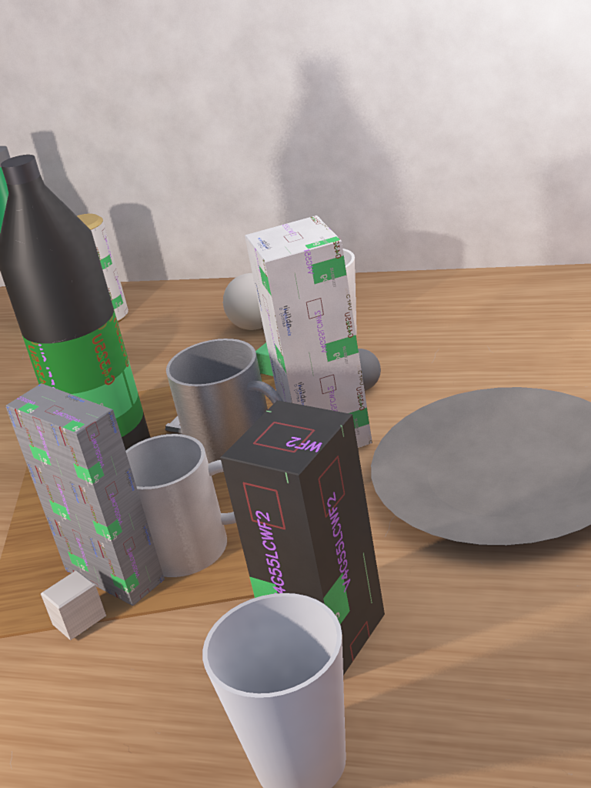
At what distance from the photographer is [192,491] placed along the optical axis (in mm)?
847

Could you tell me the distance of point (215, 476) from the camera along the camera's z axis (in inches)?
39.17

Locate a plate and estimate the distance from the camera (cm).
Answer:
(490, 466), 93.6 cm

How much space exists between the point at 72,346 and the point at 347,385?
9.92 inches

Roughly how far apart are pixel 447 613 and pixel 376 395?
0.33 m

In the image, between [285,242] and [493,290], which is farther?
[493,290]

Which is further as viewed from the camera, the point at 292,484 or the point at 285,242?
the point at 285,242

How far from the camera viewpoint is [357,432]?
98.7cm

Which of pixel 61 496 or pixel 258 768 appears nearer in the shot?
pixel 258 768

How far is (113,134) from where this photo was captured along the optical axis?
1.31 metres

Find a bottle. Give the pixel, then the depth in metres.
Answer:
(64, 299), 0.922 metres

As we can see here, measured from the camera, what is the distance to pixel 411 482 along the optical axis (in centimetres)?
92.7

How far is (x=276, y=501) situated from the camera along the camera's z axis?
2.248 ft

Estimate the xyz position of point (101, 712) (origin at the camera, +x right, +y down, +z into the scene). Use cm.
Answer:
(-14.3, 23.4, 76.9)

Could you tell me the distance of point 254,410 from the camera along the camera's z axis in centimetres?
98.6

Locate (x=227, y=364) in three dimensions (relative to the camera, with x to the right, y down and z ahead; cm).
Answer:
(-6.7, -2.9, 103.6)

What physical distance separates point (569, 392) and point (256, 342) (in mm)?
373

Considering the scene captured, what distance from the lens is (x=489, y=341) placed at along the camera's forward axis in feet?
3.71

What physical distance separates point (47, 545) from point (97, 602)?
0.13 metres
